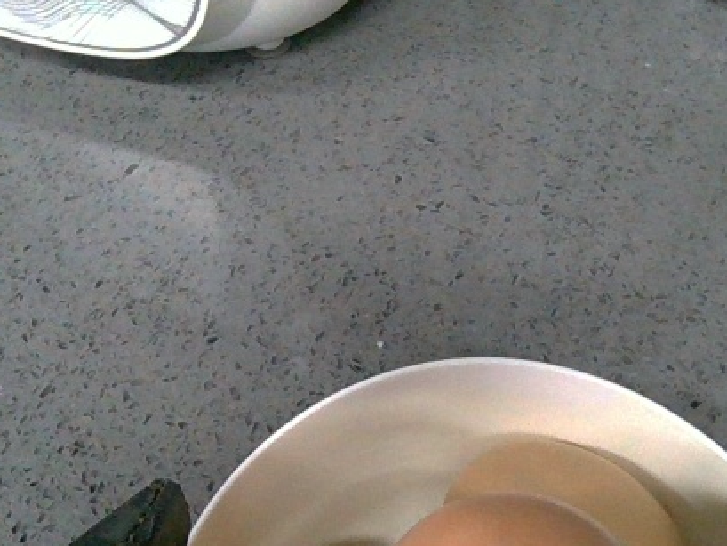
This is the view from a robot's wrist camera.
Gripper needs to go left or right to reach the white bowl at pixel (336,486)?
left
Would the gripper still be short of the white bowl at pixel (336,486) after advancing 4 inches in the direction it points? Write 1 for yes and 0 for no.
0
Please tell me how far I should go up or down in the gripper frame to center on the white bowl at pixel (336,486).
down: 1.2 inches
